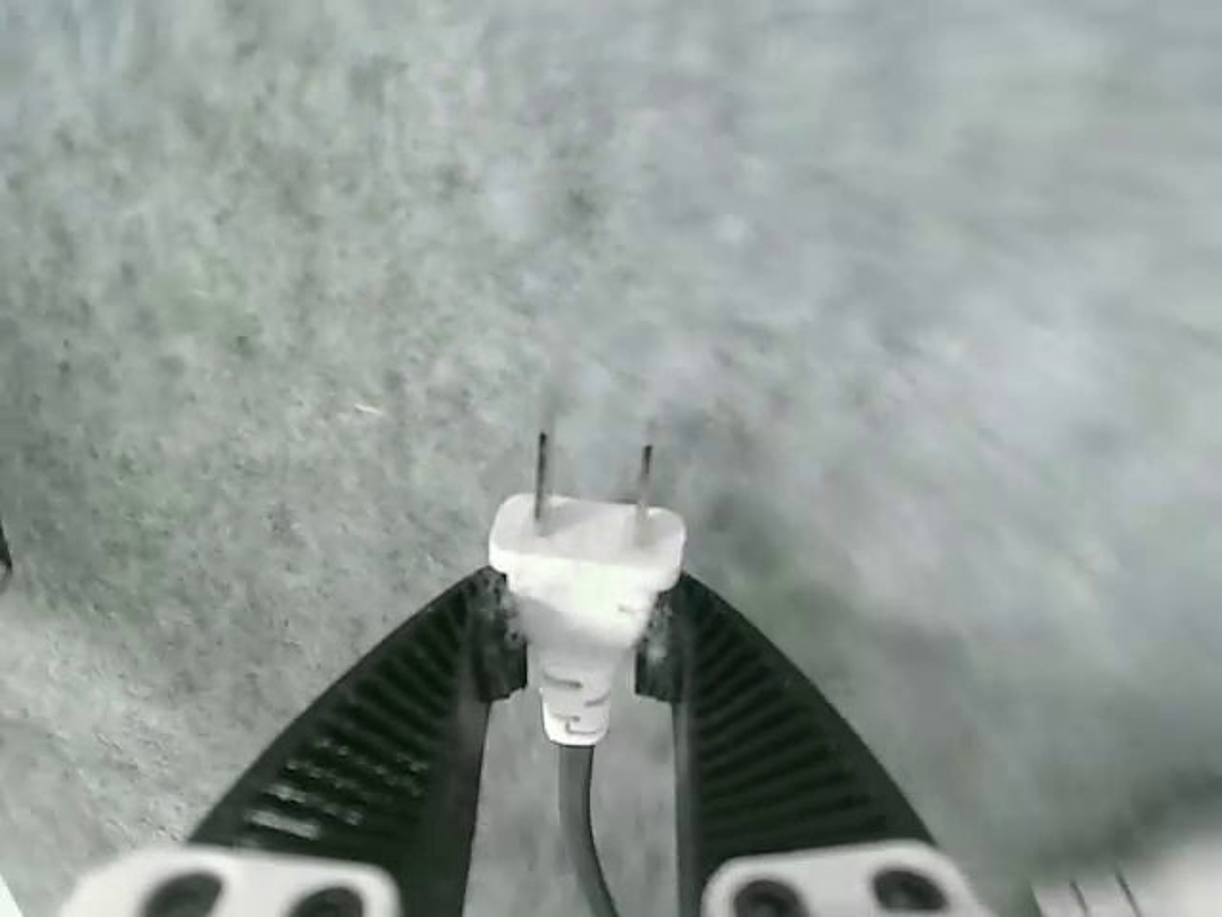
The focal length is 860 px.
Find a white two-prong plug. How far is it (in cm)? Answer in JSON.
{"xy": [587, 564], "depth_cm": 12.1}
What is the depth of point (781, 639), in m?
0.15
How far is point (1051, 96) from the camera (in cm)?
10.4
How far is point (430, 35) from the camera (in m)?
0.12
